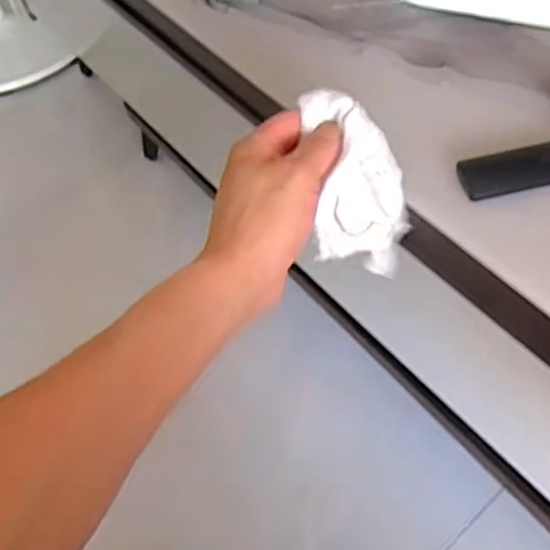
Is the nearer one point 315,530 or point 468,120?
point 468,120

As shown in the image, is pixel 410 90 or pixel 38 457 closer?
pixel 38 457

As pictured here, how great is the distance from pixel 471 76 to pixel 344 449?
1.570ft

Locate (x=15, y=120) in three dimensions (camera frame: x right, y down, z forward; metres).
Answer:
(-0.517, -0.315, 1.375)

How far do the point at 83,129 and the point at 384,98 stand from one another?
1022 mm

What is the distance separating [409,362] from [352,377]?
15.6cm

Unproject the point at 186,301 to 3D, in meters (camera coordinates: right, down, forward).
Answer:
(-0.045, 0.013, 0.360)

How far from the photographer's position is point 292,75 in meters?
0.587

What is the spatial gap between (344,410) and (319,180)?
50.2 centimetres

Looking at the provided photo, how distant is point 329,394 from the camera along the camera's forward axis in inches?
33.75

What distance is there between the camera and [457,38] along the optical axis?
58.6 cm

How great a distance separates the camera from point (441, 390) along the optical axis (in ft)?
2.284

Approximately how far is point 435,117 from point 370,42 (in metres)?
0.117

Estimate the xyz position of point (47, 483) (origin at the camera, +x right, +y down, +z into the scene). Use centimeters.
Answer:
(-9.6, 8.8, 30.4)

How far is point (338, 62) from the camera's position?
590 mm

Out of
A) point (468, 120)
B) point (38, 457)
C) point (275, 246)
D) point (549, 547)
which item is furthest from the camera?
point (549, 547)

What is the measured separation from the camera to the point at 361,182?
43.3 cm

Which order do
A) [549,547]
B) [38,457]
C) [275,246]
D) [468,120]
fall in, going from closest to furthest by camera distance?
[38,457], [275,246], [468,120], [549,547]

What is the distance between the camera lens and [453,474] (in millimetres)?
794

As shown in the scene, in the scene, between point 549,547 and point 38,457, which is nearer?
point 38,457

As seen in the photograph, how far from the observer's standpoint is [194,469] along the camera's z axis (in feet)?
2.775

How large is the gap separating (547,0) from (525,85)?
0.099m

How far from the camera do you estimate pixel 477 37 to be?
58.4 cm
